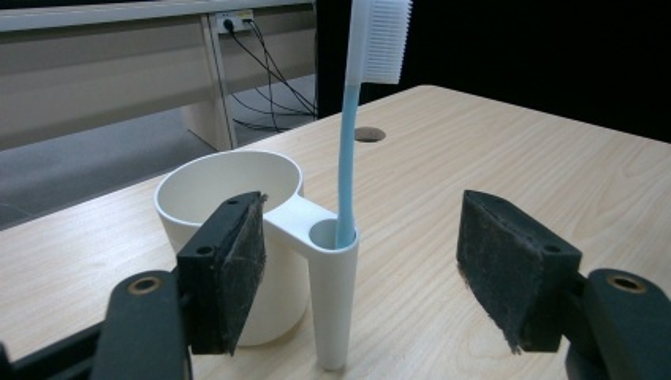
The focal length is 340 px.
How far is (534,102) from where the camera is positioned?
1.033 metres

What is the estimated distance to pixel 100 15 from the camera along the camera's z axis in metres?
1.175

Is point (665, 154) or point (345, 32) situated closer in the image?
point (665, 154)

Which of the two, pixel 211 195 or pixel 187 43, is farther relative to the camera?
pixel 187 43

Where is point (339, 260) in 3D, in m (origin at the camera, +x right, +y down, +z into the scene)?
(0.002, 0.028, 0.137)

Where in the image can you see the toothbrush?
(348, 143)

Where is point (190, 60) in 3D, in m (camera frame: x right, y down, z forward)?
(-0.618, -0.551, 1.457)

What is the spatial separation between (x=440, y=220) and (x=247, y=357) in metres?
0.192

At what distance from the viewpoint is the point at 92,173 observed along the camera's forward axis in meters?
1.745

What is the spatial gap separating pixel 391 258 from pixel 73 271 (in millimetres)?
245

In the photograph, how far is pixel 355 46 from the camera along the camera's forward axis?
0.096 m

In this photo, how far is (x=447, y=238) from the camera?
286 millimetres

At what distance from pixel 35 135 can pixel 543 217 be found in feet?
5.223

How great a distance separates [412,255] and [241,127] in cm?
197.3

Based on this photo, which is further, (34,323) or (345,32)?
(345,32)

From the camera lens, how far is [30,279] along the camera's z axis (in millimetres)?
257

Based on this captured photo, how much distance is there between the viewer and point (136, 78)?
1.358 metres

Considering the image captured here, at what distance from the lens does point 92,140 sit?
6.786ft
